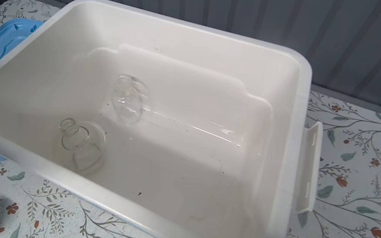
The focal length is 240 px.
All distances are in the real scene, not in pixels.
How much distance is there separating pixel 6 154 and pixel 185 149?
0.840 ft

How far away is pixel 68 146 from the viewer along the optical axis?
12.61 inches

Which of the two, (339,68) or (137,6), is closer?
(339,68)

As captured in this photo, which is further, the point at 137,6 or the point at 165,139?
the point at 137,6

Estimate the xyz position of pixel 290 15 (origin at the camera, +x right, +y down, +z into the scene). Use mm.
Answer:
(182, -178, 461)

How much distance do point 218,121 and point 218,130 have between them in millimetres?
18

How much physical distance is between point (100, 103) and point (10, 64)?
182 mm

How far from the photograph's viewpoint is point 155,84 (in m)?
0.392

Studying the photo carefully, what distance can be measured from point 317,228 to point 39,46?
43.7 centimetres

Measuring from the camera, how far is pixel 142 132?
0.414 meters

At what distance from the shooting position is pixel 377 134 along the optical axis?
44.2 cm

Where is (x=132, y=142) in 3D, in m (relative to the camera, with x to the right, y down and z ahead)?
(-0.103, 0.039, 0.401)

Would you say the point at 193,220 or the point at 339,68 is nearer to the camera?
the point at 193,220

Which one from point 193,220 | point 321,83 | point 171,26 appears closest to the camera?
point 171,26

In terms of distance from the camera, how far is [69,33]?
32.4 cm

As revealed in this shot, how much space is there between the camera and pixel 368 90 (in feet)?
1.638

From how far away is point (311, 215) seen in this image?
350mm

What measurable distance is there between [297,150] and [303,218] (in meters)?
0.190

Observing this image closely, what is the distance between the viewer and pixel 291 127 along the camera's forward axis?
0.726ft

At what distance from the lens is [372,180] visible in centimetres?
38.9

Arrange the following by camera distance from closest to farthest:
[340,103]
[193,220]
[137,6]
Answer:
[193,220] → [340,103] → [137,6]

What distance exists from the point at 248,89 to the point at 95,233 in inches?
11.18

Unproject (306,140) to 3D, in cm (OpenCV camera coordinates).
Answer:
(11.9, 2.1, 25.4)
